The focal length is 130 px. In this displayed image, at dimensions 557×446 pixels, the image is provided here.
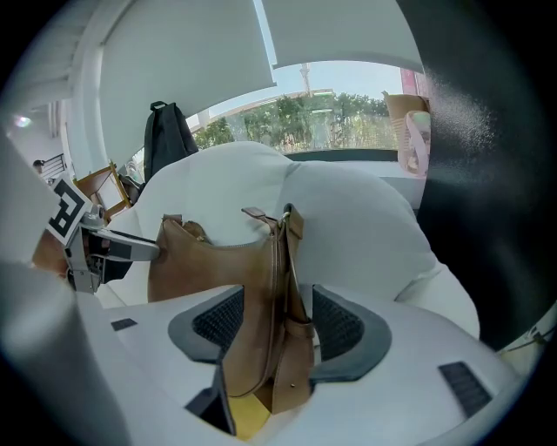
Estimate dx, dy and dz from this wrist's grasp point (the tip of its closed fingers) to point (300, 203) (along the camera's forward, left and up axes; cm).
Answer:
(7.4, -3.8, 7.6)

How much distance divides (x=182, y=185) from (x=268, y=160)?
0.707ft

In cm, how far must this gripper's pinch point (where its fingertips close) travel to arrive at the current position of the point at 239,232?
13.1

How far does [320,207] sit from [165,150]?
70.6 centimetres

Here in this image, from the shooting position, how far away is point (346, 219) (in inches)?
5.69

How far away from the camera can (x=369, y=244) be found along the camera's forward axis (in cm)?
12.6

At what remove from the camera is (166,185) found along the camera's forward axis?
0.909 feet

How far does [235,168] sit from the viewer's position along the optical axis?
9.20 inches

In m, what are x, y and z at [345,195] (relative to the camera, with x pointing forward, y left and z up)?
(0.157, -0.086, 0.031)

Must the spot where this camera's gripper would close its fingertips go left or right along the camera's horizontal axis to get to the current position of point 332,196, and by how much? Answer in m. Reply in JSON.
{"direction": "right", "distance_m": 0.077}

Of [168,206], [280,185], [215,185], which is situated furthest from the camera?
[168,206]

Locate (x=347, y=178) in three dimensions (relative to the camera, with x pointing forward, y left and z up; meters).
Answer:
(0.166, -0.097, 0.058)

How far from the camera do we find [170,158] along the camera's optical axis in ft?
1.489

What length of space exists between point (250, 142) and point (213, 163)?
0.088m

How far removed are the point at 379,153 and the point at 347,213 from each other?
56.9 cm

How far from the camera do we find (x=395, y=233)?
120 mm

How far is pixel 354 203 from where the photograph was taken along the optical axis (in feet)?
0.488

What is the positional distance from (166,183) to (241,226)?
260 millimetres

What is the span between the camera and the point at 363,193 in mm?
150

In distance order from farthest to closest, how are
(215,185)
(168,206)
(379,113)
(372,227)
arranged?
(379,113) > (168,206) > (215,185) > (372,227)

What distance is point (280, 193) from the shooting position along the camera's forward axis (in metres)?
0.217

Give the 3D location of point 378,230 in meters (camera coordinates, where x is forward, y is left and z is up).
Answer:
(0.128, -0.114, -0.012)

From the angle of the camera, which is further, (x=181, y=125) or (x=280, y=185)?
(x=181, y=125)

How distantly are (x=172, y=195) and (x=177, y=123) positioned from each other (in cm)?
44.4

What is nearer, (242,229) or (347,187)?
(347,187)

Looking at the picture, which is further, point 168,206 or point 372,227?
point 168,206
